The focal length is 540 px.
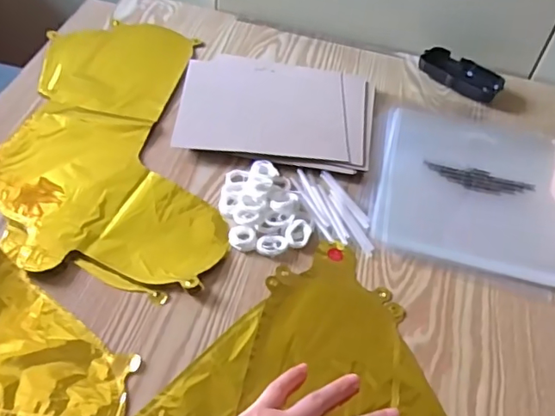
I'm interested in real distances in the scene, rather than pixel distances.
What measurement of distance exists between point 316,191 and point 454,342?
7.93 inches

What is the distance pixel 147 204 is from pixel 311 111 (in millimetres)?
228

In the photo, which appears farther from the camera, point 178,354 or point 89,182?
point 89,182

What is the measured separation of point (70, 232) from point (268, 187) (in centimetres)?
19.3

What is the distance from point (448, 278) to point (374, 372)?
12.9 cm

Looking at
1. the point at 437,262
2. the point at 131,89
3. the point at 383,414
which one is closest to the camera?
the point at 383,414

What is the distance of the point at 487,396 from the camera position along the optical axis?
17.36 inches

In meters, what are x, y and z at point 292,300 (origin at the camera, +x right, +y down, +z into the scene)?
(0.014, 0.082, 0.480)

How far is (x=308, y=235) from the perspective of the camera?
1.726 ft

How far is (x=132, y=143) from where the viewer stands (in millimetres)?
600

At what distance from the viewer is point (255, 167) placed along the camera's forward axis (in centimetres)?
57.5

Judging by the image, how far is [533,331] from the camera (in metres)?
0.490

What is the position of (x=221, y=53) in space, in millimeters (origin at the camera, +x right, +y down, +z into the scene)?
(-76, -211, 740)

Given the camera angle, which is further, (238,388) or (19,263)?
(19,263)

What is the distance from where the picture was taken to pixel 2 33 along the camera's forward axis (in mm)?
1077

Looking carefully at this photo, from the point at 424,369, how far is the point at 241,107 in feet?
1.169

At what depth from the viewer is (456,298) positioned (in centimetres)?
50.3

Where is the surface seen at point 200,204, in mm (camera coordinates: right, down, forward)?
(-77, -4, 547)

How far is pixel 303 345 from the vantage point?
0.456 meters

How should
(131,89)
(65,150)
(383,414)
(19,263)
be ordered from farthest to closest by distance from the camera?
(131,89) > (65,150) > (19,263) > (383,414)

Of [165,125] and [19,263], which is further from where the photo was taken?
[165,125]

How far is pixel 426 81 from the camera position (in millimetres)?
741

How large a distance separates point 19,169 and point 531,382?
1.718ft
